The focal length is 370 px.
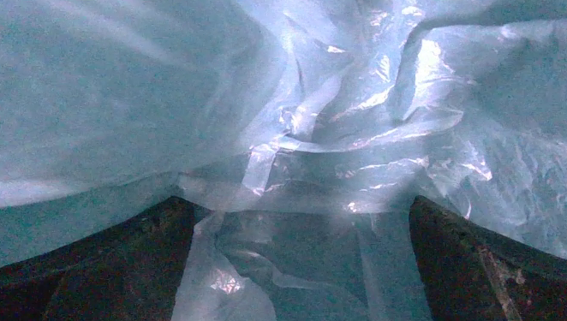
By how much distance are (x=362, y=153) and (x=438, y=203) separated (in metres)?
0.035

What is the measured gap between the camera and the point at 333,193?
0.132 m

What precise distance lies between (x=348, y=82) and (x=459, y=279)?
0.223 ft

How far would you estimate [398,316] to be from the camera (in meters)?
0.129

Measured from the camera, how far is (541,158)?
126 mm

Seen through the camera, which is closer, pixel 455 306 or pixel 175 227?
pixel 455 306

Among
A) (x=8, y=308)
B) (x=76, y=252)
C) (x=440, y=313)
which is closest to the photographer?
(x=8, y=308)

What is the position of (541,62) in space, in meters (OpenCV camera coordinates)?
(0.090, -0.034, 0.122)

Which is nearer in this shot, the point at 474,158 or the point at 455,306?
the point at 455,306

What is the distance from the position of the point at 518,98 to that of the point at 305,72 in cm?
7.8

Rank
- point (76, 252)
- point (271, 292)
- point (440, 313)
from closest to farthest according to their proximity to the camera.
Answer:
point (76, 252) < point (440, 313) < point (271, 292)

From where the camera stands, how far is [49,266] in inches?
3.09

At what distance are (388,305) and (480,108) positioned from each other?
0.257 ft

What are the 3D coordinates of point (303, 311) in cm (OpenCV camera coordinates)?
(0.8, 5.5, 13.4)

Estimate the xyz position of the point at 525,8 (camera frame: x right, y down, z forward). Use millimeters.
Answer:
(82, -52, 119)

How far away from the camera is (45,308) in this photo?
6.7cm

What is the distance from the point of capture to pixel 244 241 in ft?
0.440

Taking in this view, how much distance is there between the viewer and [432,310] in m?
0.119

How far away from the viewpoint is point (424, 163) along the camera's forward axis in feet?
0.419

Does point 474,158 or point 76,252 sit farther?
point 474,158

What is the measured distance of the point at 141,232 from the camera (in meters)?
0.105

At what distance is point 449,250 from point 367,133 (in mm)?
45

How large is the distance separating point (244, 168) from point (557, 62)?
0.115 meters
